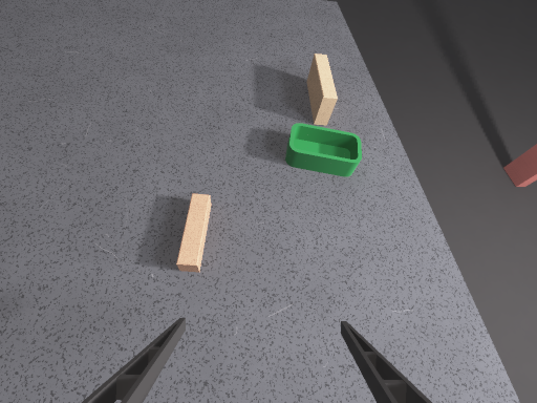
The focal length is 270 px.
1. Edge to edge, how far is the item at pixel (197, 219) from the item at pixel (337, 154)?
10 cm
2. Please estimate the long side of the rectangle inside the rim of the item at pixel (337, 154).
7 cm
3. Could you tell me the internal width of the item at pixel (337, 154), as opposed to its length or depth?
4 cm
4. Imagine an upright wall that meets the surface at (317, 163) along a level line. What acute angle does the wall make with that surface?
0°
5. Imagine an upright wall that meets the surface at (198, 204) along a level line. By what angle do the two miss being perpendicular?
0°
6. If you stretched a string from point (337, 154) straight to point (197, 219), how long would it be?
18 cm
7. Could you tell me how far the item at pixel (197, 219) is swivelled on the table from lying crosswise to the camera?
88°
